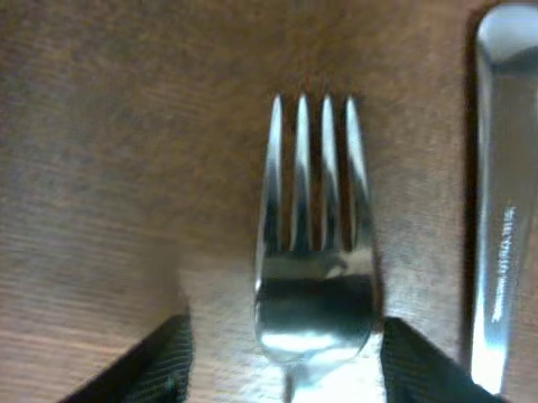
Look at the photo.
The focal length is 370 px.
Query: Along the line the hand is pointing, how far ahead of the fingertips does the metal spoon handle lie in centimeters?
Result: 2.1 cm
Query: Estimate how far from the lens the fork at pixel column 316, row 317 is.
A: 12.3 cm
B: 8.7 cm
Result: B
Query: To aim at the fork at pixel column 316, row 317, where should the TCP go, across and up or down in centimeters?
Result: right: 0.8 cm, up: 1.0 cm
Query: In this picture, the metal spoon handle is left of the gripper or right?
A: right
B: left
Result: A
